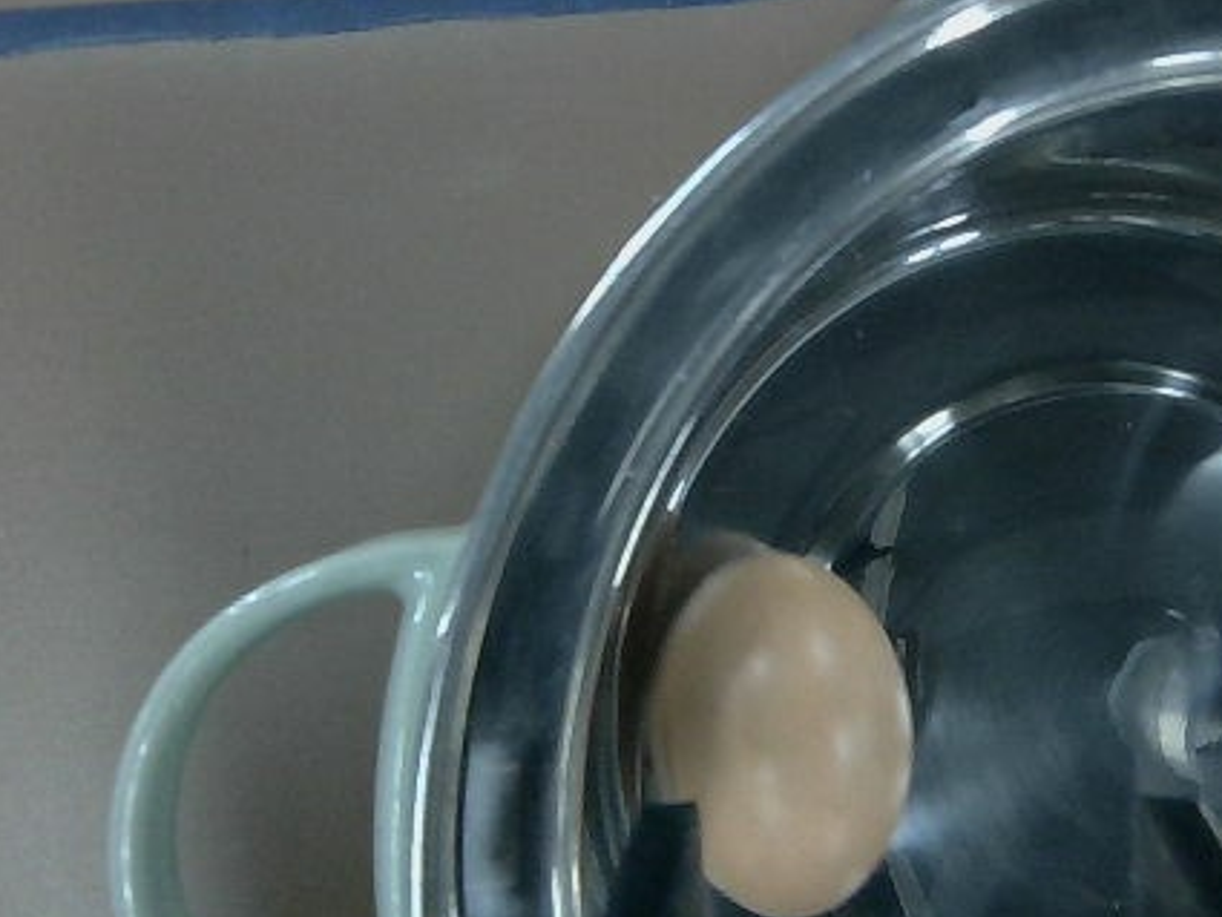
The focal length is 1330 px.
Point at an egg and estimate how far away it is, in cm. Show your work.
Location: (777, 714)
Opposite edges: (648, 735), (910, 735)
Size in the image = 910 − 648 = 262 px
Physical size ≈ 4.5 cm
Distance from the camera = focal length × physical size / size in the image = 1330 × 4.5 / 262 = 22.8 cm
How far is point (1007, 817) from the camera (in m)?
0.26
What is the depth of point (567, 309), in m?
0.29
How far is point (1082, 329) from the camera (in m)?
0.26
